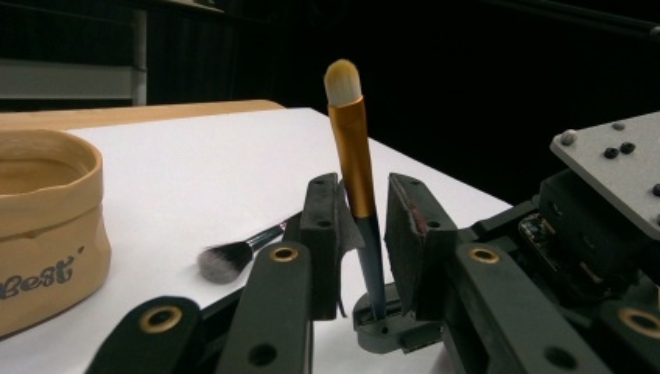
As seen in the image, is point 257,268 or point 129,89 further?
point 129,89

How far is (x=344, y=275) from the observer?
0.263 metres

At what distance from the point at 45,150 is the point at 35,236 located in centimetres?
6.0

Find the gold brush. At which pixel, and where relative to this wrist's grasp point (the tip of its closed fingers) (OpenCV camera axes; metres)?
[354,165], offset (-0.004, -0.013, -0.029)

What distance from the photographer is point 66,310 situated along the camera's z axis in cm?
17.8

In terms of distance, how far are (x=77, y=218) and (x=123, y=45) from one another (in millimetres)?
1670

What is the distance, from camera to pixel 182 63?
1.981 m

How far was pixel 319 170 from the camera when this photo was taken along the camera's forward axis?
41.6 cm

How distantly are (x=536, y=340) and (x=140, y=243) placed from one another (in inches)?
9.68

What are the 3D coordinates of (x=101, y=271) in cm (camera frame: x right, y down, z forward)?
(-12.7, 4.7, 18.7)

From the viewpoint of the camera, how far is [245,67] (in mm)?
1432

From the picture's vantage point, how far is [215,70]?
2158 millimetres

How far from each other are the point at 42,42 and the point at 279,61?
0.893 m

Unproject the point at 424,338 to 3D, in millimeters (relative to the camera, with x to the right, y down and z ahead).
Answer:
(42, 68, 152)

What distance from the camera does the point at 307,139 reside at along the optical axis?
1.629 feet

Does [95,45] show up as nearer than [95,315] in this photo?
No

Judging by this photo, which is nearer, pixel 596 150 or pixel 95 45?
pixel 596 150

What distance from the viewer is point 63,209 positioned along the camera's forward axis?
0.150 meters
